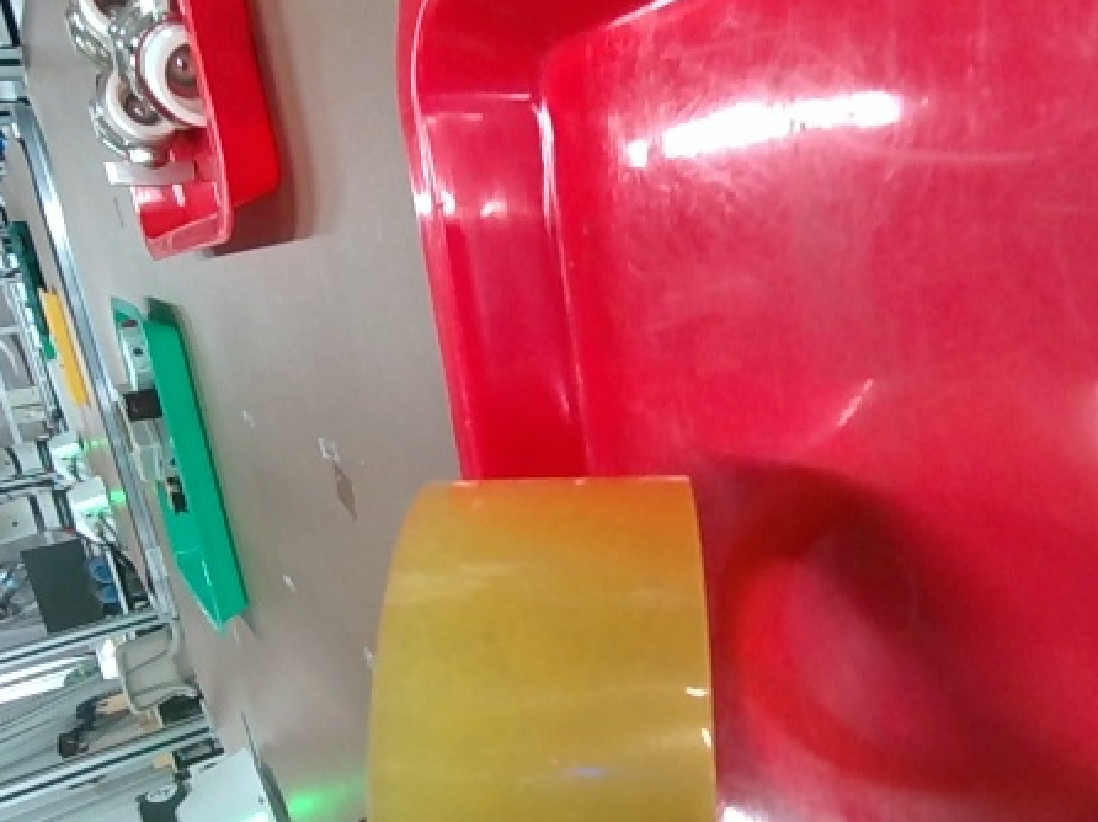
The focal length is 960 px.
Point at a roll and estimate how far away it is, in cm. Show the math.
Location: (545, 771)
Opposite edges: (369, 788), (711, 777)
Apparent span = sqrt((711 - 369)**2 + (788 - 777)**2) = 342 px
Actual span ~ 4.7 cm
Depth = focal length * actual span / apparent span = 960 * 4.7 / 342 = 13.2 cm
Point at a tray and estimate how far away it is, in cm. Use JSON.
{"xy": [981, 254], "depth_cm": 14.5}
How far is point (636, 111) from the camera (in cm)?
20.8
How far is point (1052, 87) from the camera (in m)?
0.129
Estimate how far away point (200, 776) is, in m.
1.205
